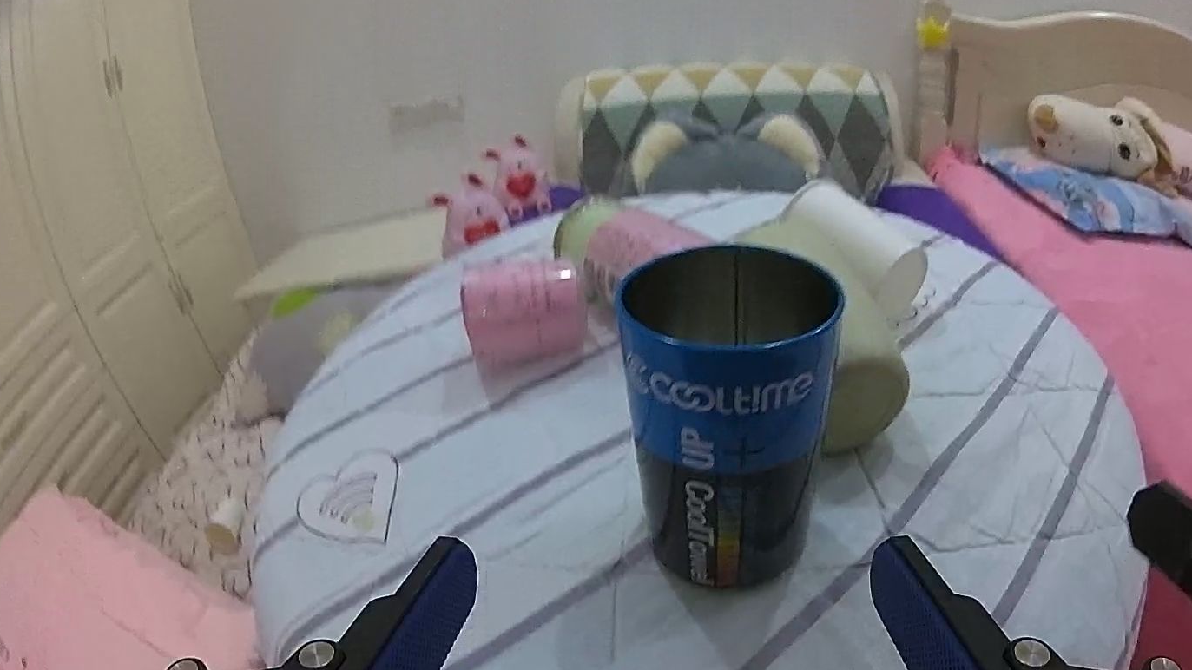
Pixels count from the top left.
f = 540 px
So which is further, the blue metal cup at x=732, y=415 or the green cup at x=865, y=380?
green cup
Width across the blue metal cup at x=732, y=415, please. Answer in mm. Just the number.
59
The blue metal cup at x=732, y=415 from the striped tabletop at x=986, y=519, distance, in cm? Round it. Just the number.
14
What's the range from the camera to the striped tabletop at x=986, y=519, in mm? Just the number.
197
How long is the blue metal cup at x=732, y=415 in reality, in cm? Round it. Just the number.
12
